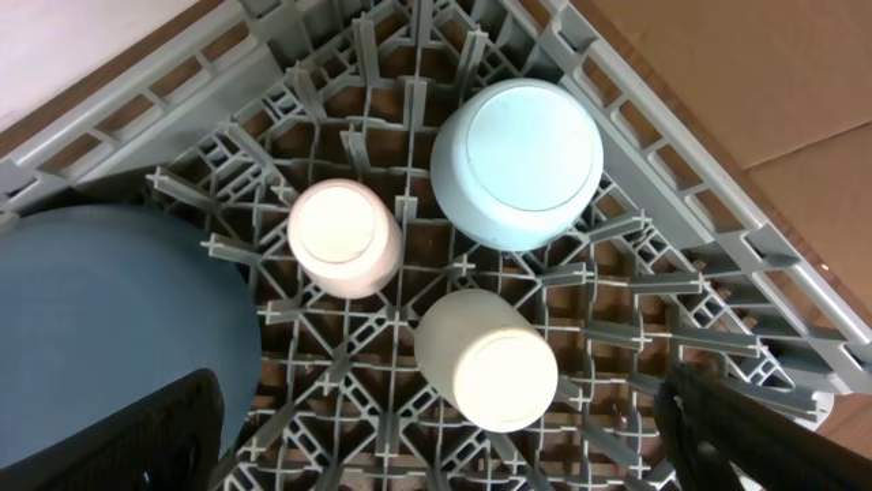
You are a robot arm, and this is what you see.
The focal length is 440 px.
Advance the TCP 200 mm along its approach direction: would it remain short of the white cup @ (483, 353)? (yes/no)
no

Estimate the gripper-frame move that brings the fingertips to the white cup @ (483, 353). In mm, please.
It's 25 mm to the right, 75 mm down and 111 mm forward.

